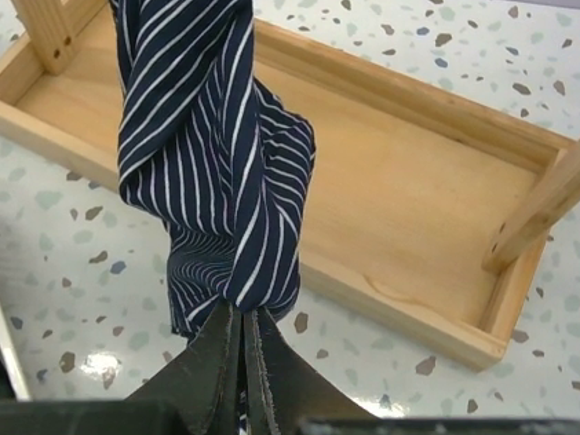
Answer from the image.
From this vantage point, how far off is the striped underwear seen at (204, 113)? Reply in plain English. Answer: 7.1 in, roughly.
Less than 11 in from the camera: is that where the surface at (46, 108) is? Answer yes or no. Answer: no
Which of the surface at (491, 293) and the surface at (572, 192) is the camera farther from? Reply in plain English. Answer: The more distant is the surface at (491, 293).
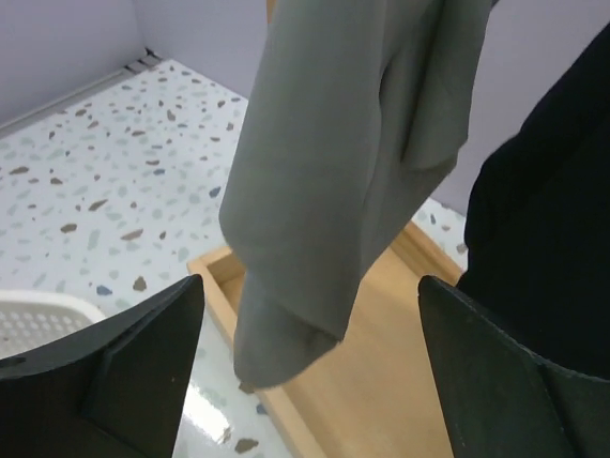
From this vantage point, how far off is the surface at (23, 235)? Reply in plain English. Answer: 19.9 in, roughly.
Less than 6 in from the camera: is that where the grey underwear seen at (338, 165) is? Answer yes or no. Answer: yes
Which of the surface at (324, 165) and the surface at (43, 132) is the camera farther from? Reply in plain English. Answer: The more distant is the surface at (43, 132).
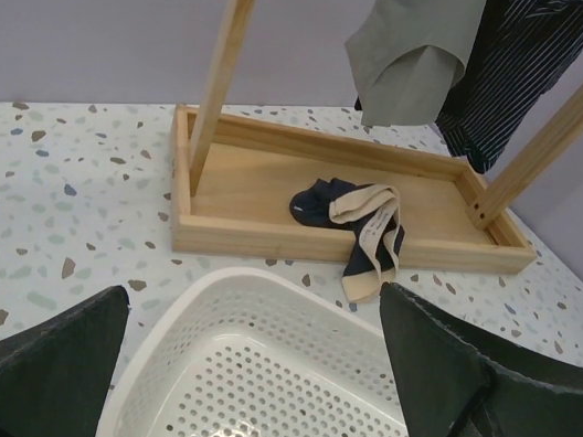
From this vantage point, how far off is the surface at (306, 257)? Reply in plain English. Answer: 22.5 in, roughly.
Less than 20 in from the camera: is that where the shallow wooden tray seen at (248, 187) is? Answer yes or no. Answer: no
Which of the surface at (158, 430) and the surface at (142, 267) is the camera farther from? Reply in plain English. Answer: The more distant is the surface at (142, 267).
